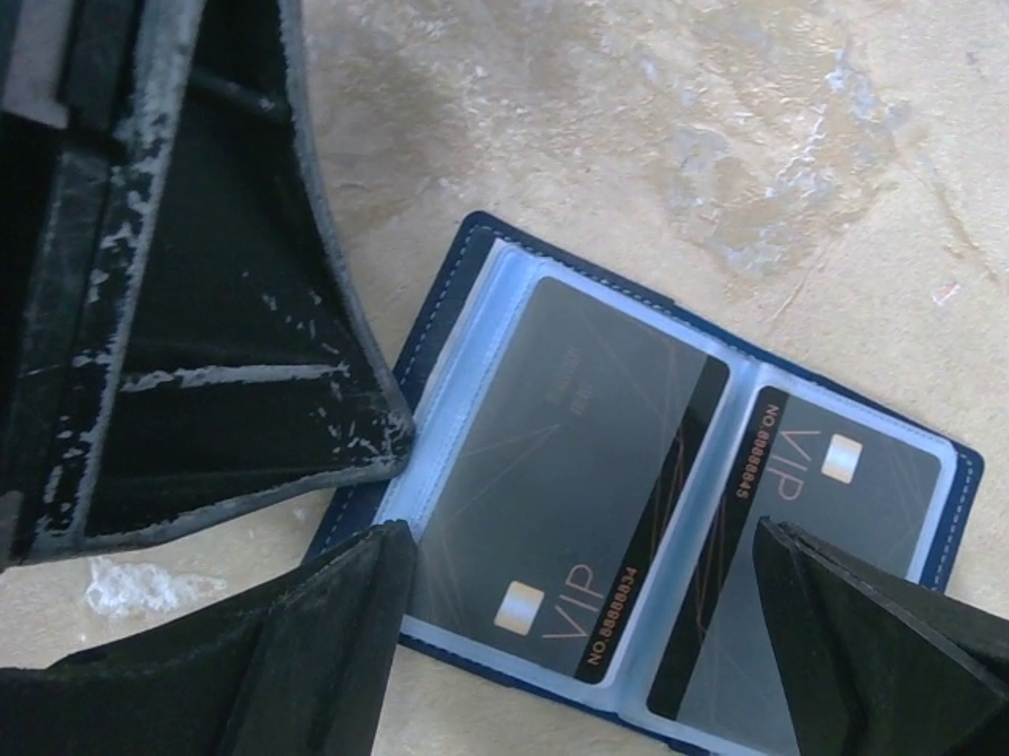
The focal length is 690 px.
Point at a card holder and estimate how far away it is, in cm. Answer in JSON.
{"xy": [623, 432], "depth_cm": 16.5}
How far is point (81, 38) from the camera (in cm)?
6.8
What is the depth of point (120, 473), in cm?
9.5
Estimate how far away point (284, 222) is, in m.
0.107
